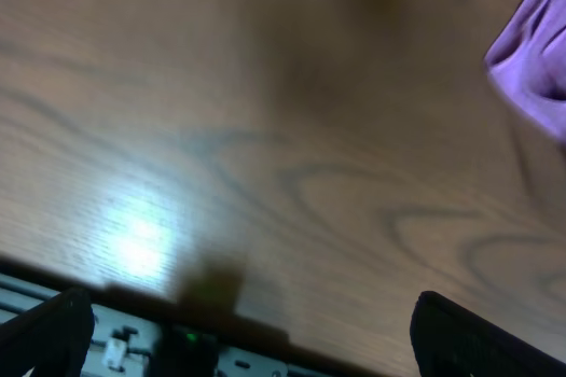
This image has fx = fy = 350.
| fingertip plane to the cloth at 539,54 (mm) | 273 |
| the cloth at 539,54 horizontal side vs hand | right |
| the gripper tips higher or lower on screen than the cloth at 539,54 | lower |
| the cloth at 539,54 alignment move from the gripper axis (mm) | right: 271; up: 39 |
